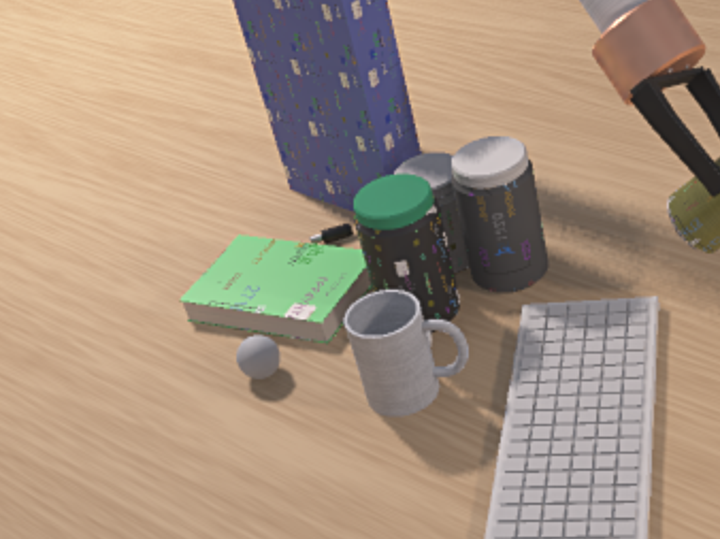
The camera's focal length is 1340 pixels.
Relative to the camera, the spot at pixel column 522, row 367 sits at a depth of 1.2 m.
In this image, the depth of the ball at column 258, row 356 is roughly 1.3 m.
The distance between the lens and the mug at column 401, row 354 is 1.2 m.
Of the spot at pixel column 375, row 173 and the spot at pixel column 599, row 344, the one with the larger depth is the spot at pixel column 375, row 173.
Seen from the camera, of the spot at pixel column 488, row 525 and the book at column 280, row 288 the further one is the book at column 280, row 288.
In this image, the depth of the jar at column 407, row 243 is roughly 1.3 m.
Depth-wise, of the spot at pixel column 420, row 77 and the spot at pixel column 616, row 431, the nearer is the spot at pixel column 616, row 431.
